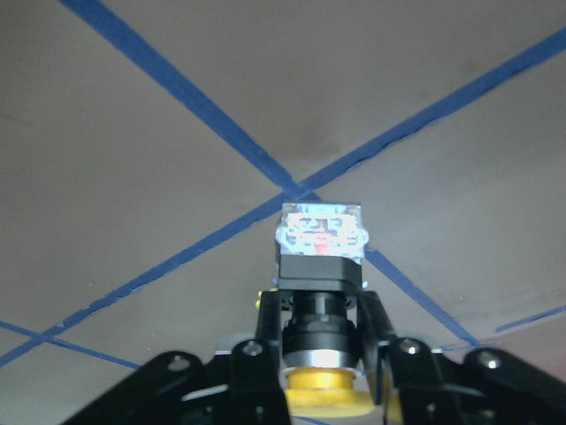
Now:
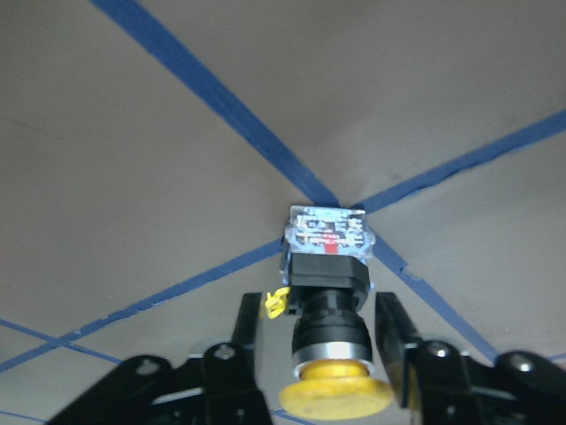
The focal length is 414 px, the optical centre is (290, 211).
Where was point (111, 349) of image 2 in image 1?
[94, 342]
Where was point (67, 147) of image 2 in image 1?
[46, 135]
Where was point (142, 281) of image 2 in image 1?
[120, 266]
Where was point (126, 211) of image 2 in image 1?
[102, 195]
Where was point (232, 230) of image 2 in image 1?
[199, 210]
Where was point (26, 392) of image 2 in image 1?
[10, 397]
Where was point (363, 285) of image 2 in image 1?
moved
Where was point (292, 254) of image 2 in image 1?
moved
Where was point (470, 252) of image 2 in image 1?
[414, 221]
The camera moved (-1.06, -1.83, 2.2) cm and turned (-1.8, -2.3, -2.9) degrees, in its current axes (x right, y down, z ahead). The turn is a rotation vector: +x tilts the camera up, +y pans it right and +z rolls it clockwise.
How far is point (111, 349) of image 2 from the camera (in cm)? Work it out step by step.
Match in image 1: (94, 342)
Lens distortion: small
Without the rotation = (94, 342) rotated by (1.8, 2.3, 2.9) degrees = (110, 316)
Parallax in y = 316 - 349 = -33 px
Pixels from centre = 316 - 211 = 105 px
Depth = (focal length × move down - pixels from centre × move ahead) / parallax = (414 × (-1.83) - 105 × 2.2) / (-33) = (-757.62 - 231) / (-33) = -988.62 / (-33) = 30.0 cm
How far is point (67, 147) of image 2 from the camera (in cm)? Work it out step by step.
Match in image 1: (46, 135)
Lens distortion: small
Without the rotation = (46, 135) rotated by (1.8, 2.3, 2.9) degrees = (71, 112)
Parallax in y = 112 - 147 = -35 px
Pixels from centre = 112 - 211 = -99 px
Depth = (focal length × move down - pixels from centre × move ahead) / parallax = (414 × (-1.83) - (-99) × 2.2) / (-35) = (-757.62 - (-217.8)) / (-35) = -539.82 / (-35) = 15.4 cm
